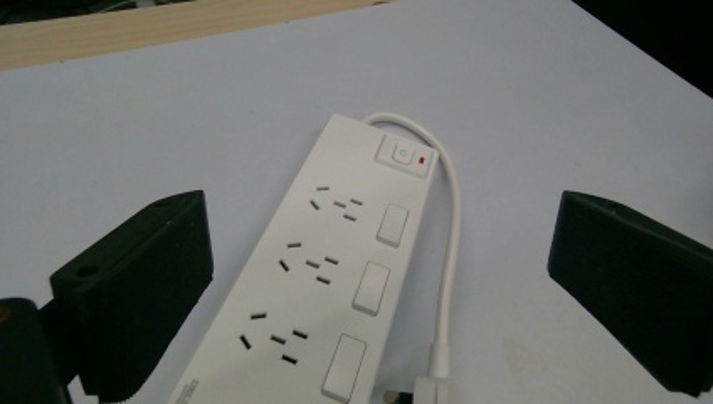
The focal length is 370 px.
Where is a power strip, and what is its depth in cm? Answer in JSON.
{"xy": [290, 349], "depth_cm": 18.0}
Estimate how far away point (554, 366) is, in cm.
21.7
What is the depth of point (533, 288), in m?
0.243
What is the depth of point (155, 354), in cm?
7.1
